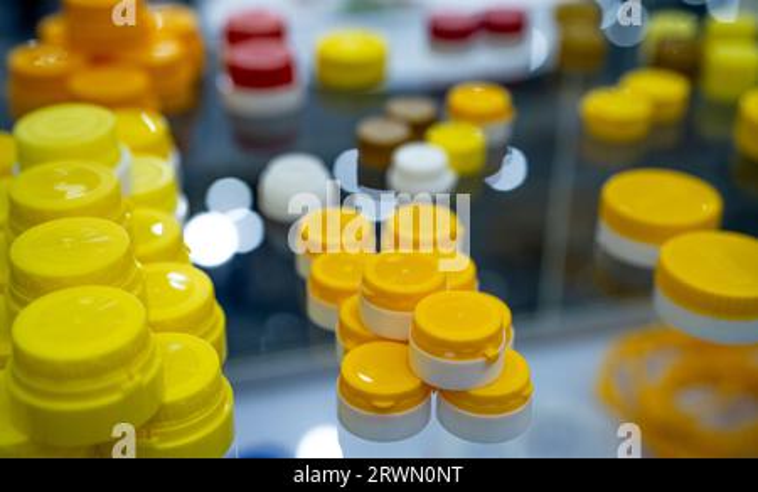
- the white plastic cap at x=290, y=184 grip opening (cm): 3.6
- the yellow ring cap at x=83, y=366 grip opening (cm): 5.8
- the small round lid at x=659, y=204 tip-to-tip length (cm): 5.5
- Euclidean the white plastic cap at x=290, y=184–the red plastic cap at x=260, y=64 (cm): 10.4
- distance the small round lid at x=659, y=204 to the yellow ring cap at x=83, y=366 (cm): 28.4
